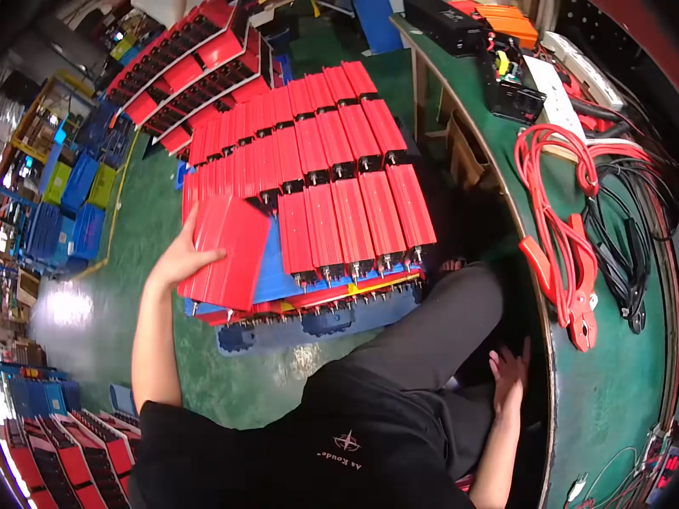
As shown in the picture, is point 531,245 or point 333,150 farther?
point 333,150

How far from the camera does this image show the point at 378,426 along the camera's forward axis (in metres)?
0.325

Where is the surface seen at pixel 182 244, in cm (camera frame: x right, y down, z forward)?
(-26.0, -1.8, 37.8)

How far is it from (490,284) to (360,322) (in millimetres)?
584

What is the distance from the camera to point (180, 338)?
1.329 metres

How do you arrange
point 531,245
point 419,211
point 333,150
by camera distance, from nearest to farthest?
point 531,245 < point 419,211 < point 333,150

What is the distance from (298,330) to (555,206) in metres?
1.073

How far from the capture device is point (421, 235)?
53.5 cm

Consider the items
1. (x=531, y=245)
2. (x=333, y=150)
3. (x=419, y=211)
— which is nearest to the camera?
(x=531, y=245)

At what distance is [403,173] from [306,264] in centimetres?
30.7

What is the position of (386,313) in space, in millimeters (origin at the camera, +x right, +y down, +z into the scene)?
(177, 220, 945)

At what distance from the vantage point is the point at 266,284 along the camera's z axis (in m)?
0.752

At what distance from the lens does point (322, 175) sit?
65.3 cm

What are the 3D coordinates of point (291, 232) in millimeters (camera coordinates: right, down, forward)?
(-113, -51, 607)

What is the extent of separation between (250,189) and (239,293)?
1.042 ft

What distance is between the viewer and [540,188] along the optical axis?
0.320 m

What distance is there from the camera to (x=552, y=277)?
0.919ft

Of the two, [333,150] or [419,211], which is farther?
[333,150]

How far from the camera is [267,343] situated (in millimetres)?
1119

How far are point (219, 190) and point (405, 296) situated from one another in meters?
0.737

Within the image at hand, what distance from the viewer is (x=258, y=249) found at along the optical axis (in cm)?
53.3

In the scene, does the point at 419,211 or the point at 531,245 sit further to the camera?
the point at 419,211

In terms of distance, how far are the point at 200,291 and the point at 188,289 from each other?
0.027 m
